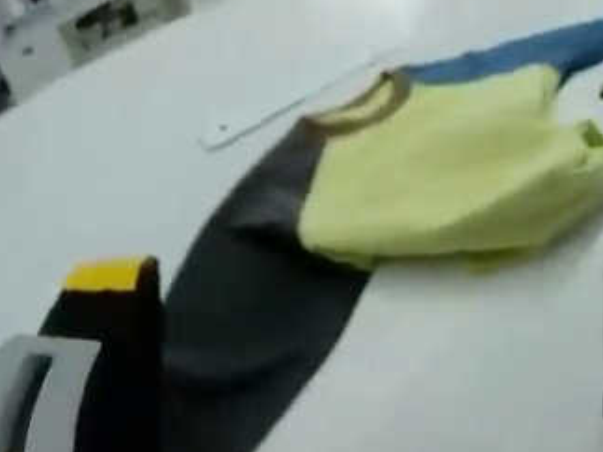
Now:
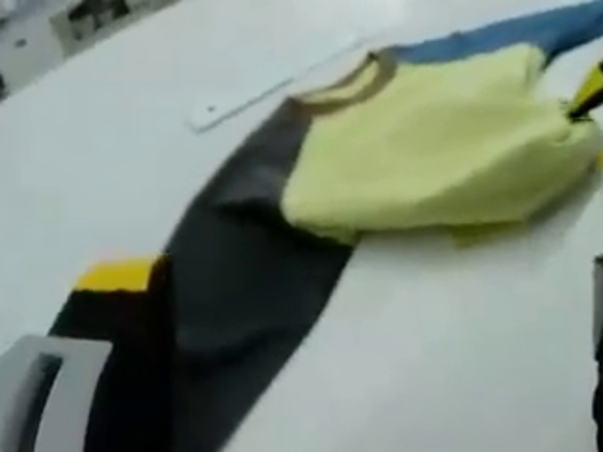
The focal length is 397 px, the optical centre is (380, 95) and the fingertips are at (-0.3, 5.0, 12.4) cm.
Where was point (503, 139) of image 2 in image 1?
[521, 164]
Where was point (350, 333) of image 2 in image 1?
[367, 360]
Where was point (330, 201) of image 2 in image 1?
[347, 226]
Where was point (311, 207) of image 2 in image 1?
[329, 232]
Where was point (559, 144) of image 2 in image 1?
[577, 169]
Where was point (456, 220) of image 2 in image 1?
[475, 246]
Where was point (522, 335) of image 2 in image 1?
[537, 359]
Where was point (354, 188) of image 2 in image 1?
[371, 212]
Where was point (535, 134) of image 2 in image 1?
[553, 159]
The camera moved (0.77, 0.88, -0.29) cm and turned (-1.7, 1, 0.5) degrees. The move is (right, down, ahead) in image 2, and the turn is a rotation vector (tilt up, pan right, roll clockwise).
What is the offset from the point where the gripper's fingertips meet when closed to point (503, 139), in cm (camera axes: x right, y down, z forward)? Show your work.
In image 1: (521, 164)
Lens distortion: too large to triangulate
Depth by eye ≈ 24.8 cm
Right of the camera ≈ 8.0 cm
Down from the camera ≈ 2.9 cm
Offset = (right, down, depth) - fingertips = (8.0, 2.9, 24.8) - (-0.3, 5.0, 12.4) = (8.3, -2.1, 12.4) cm
Is that point where the fingertips would close? no
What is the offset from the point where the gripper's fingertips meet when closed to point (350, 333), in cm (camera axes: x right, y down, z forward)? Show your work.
In image 1: (367, 360)
Lens distortion: too large to triangulate
Depth by eye ≈ 19.7 cm
Right of the camera ≈ -1.7 cm
Down from the camera ≈ 13.7 cm
Offset = (right, down, depth) - fingertips = (-1.7, 13.7, 19.7) - (-0.3, 5.0, 12.4) = (-1.4, 8.7, 7.3) cm
Is that point where the fingertips would close? no
